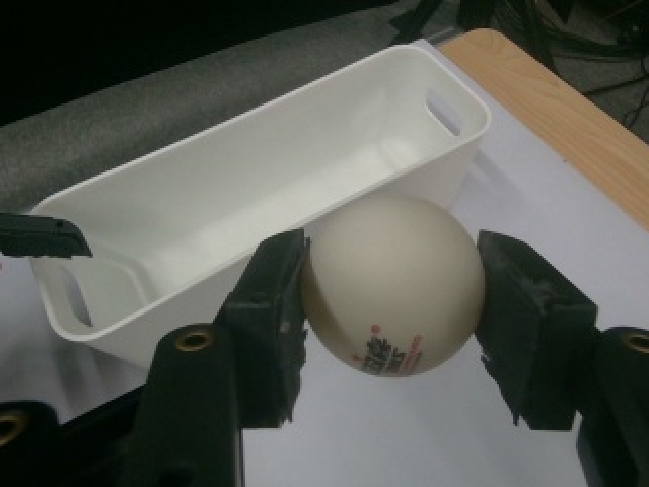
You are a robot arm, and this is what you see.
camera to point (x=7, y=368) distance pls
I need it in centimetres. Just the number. 31.1
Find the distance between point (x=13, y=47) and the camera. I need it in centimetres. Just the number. 102.5
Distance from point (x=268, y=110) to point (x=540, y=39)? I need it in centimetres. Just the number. 126.2
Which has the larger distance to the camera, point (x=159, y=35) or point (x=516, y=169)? point (x=159, y=35)
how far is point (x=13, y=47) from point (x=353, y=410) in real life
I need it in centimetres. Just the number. 117.4
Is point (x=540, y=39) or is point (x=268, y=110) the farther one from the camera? point (x=540, y=39)
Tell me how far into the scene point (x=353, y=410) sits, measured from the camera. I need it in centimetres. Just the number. 28.1
